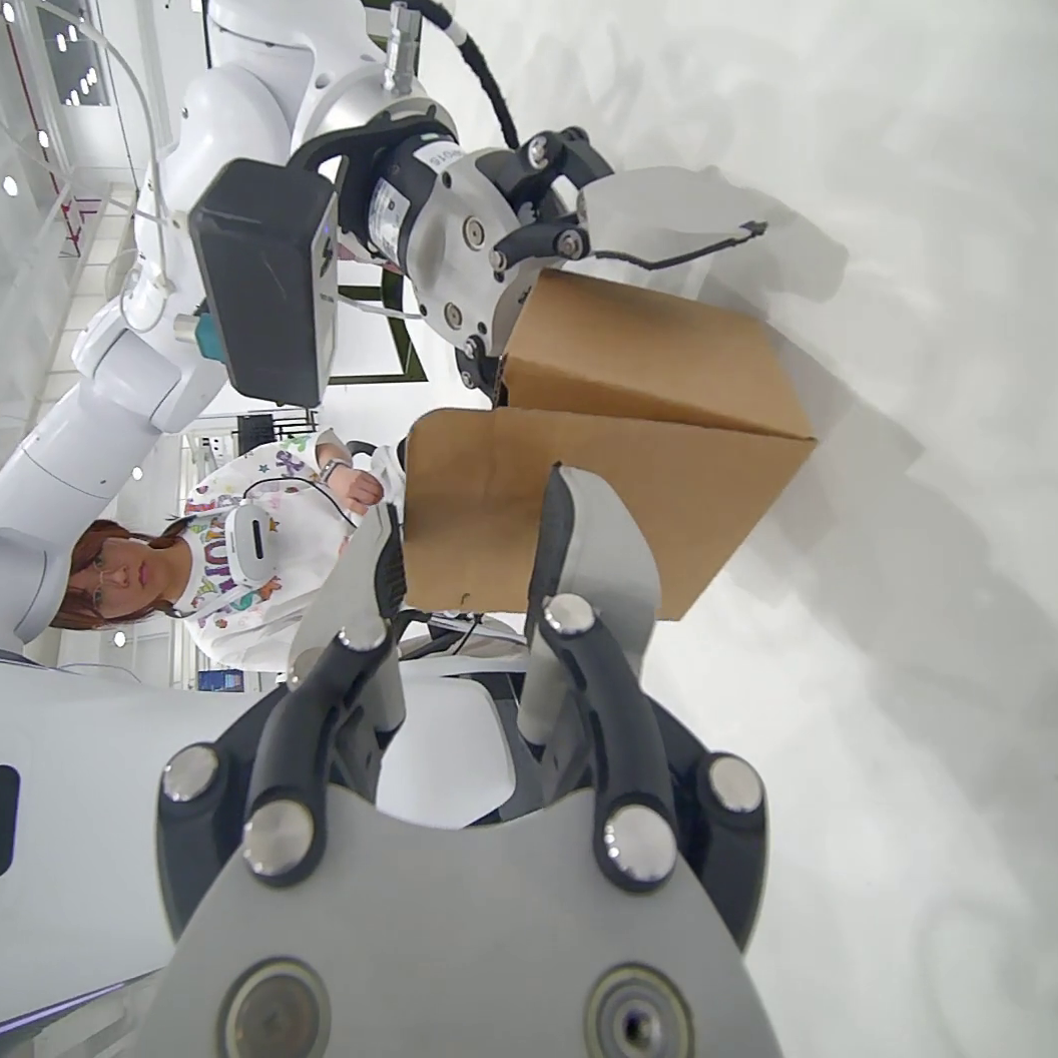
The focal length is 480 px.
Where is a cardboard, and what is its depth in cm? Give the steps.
Pixel: (660, 395)
Opposite edges: (409, 438), (809, 453)
Size in pixels = √((809 − 409)² + (453 − 438)²) = 400 px
True size ≈ 11.1 cm
Distance from the camera = focal length × true size ÷ size in pixels = 480 × 11.1 ÷ 400 = 13.3 cm
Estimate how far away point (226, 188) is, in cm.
12.7
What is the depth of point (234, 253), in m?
0.13
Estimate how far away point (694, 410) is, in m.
0.13
